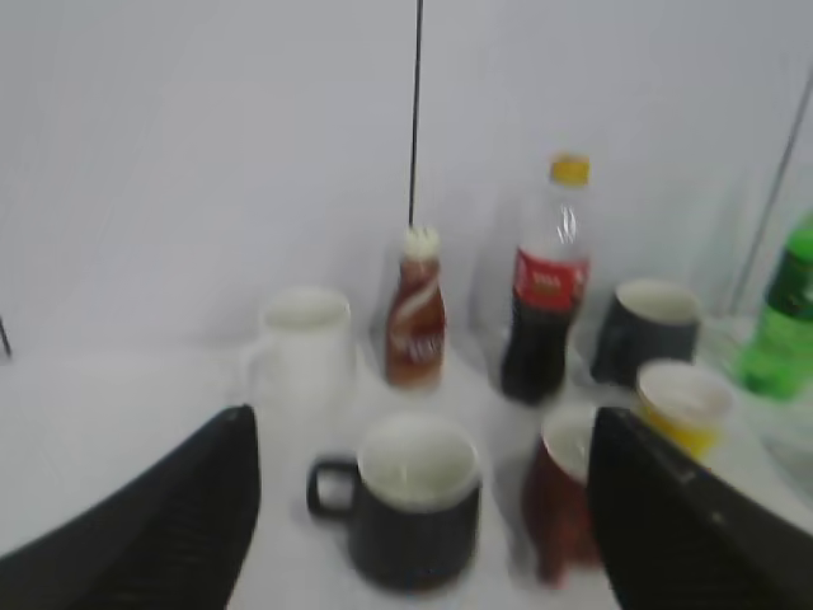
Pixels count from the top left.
<question>From the point of view of a person staring straight into this camera, is the bottle at (551,267) toward their left or right?</question>
<answer>Left.</answer>
<question>Turning the picture 90 degrees anticlockwise into portrait, which half would hold the bottle at (551,267), the top or bottom?</question>
<answer>Top.</answer>
<question>If the robot collected items in top-down order as shown in the photo, which of the cup or the bottle at (551,267) would be collected later?</question>
<answer>The cup.</answer>
